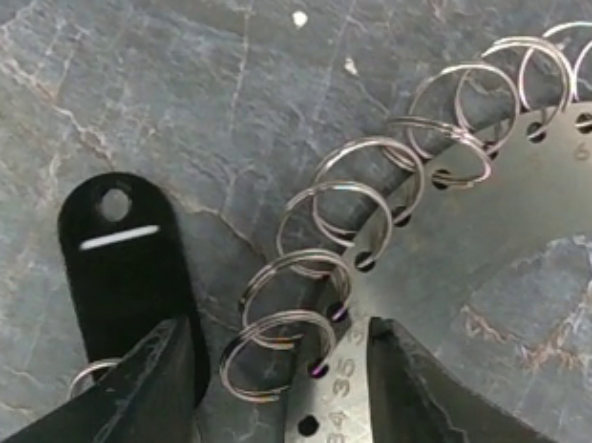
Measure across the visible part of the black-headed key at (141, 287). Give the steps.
Physical size ≈ 2.2 cm
Opposite edges: (72, 303), (191, 277)
Size in the image = sqrt((191 - 72)^2 + (303 - 277)^2) = 122 px
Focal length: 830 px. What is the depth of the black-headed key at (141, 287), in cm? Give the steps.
Distance = focal length * physical size / size in the image = 830 * 2.2 / 122 = 15.0 cm
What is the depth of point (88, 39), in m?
0.15
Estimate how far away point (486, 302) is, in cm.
17.1
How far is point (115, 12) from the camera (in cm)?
15.3
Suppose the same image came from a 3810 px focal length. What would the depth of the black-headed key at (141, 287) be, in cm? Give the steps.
Distance = focal length * physical size / size in the image = 3810 * 2.2 / 122 = 68.7 cm
